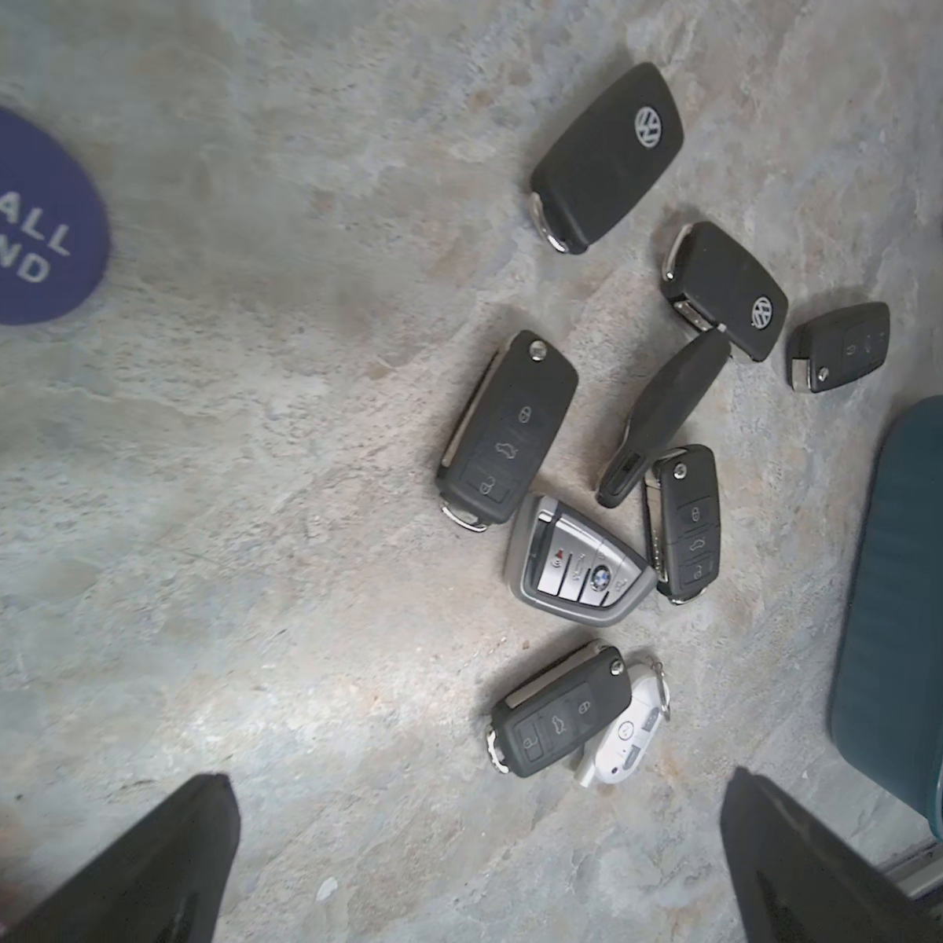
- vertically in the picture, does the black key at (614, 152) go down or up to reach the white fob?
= down
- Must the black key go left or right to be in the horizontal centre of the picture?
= left
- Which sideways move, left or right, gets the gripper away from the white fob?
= left
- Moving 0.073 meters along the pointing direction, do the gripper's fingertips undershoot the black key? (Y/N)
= Y.
